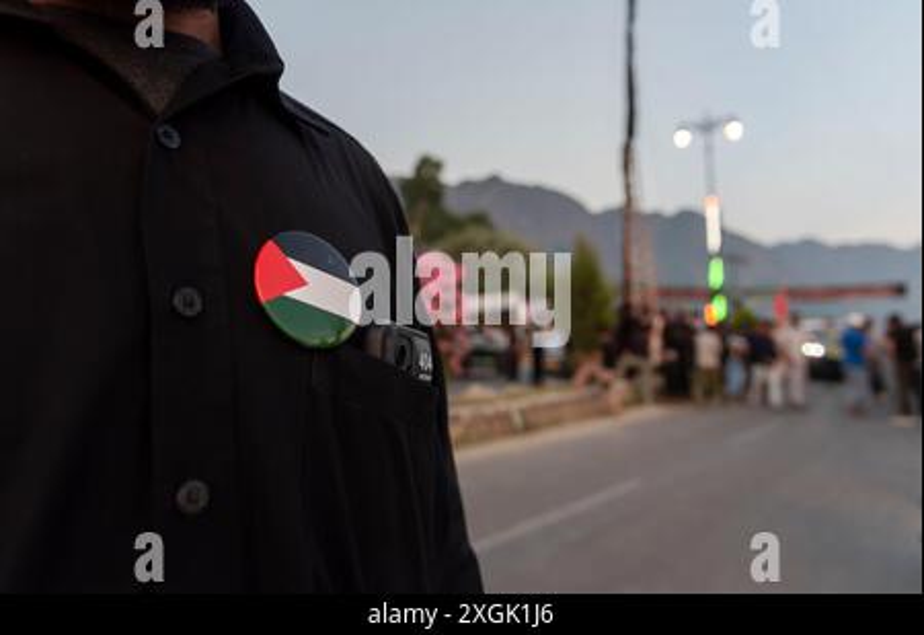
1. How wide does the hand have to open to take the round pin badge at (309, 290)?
Approximately 5.5 centimeters.
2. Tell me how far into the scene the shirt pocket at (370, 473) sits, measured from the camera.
Approximately 55.5 centimeters.
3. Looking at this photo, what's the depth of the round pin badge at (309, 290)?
Approximately 53.4 centimeters.
